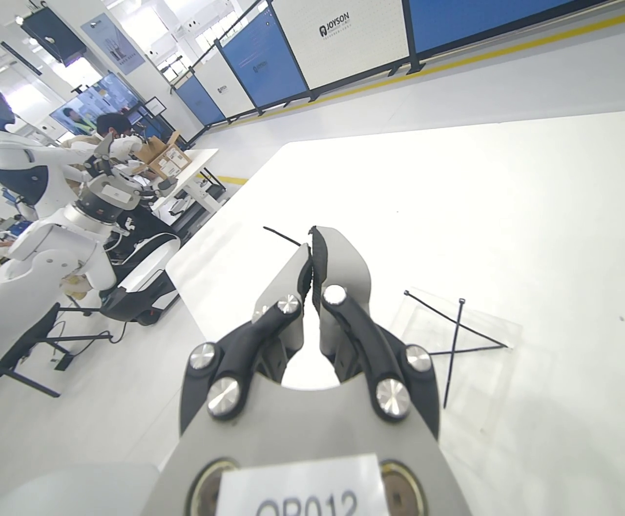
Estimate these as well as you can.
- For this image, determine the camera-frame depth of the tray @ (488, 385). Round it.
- 20 centimeters
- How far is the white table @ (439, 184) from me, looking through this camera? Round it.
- 35 centimeters
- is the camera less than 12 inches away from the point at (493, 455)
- yes
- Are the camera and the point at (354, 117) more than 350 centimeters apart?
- no
